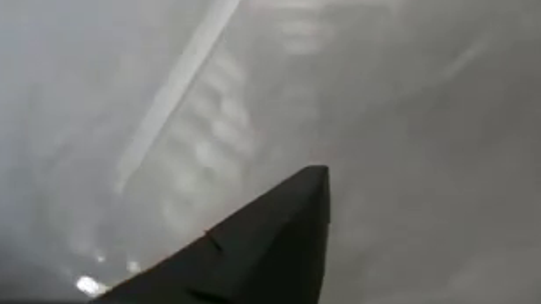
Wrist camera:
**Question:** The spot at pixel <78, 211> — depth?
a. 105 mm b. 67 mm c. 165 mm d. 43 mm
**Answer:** c

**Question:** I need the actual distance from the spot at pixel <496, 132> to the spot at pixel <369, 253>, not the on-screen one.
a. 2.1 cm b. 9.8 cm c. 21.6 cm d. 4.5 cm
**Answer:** d

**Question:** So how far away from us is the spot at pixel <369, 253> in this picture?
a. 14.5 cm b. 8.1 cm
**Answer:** a

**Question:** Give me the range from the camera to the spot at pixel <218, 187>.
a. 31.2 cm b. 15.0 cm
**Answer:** b

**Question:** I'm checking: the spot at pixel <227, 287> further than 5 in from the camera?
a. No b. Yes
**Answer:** a

